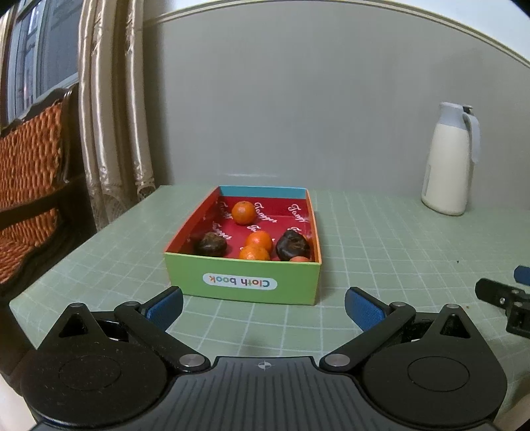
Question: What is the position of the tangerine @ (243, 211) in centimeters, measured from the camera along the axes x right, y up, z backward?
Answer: -3.5, 2.8, -41.5

